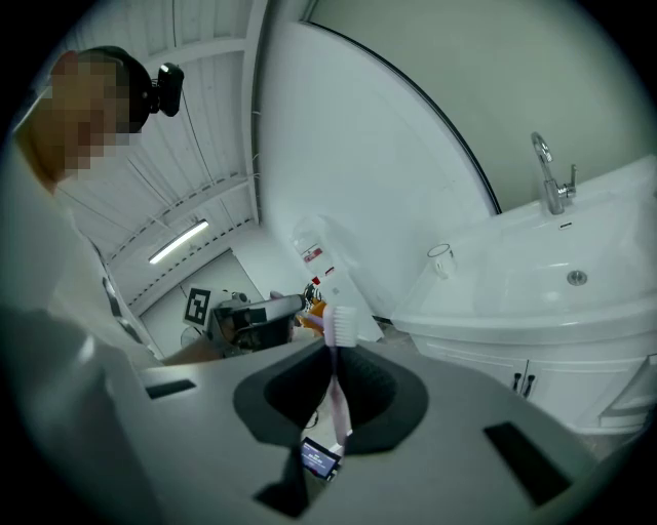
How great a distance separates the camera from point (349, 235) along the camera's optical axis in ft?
4.18

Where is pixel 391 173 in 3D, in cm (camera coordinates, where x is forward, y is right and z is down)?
(68.9, 30.2, -44.0)

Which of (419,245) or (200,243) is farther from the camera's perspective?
(200,243)

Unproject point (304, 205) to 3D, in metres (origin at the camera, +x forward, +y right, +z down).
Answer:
(1.593, -0.289, -0.598)

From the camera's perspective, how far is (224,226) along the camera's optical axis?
3.23m

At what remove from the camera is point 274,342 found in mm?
232

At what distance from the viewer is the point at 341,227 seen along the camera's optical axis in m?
1.30

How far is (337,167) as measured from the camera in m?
0.94

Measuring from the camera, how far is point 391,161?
0.65 metres

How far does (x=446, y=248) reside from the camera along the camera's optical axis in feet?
1.43

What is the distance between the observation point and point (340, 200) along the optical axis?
3.642 feet

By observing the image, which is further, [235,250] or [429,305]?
[235,250]

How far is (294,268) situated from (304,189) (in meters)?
2.60

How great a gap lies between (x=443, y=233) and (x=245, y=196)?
3317mm

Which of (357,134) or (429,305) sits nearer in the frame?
(429,305)

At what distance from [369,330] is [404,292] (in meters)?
0.57

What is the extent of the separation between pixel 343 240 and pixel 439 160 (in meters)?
0.99

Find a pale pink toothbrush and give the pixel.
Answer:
[339,395]
